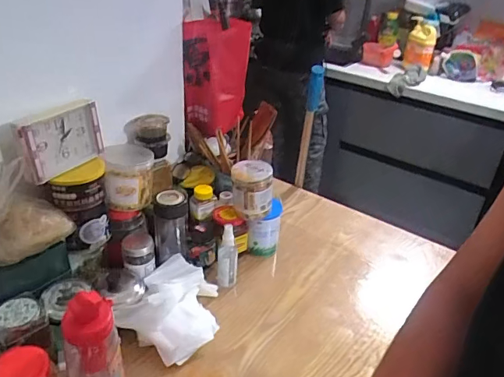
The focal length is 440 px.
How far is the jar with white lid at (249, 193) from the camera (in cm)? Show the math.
Edges: (251, 159), (251, 219)
Actual span ~ 12.7 cm
Apparent span = 219 - 159 = 60 px
Distance from the camera = focal length * actual span / apparent span = 440 * 12.7 / 60 = 93.1 cm
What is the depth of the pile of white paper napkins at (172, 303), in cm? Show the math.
Edges: (140, 345), (211, 284)
Actual span ~ 17.0 cm
Apparent span = sqrt((211 - 140)**2 + (345 - 284)**2) = 94 px
Distance from the camera = focal length * actual span / apparent span = 440 * 17.0 / 94 = 79.6 cm
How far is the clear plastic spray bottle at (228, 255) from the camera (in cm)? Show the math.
Edges: (228, 223), (226, 287)
Actual span ~ 12.9 cm
Apparent span = sqrt((228 - 226)**2 + (287 - 223)**2) = 64 px
Distance from the camera = focal length * actual span / apparent span = 440 * 12.9 / 64 = 88.7 cm
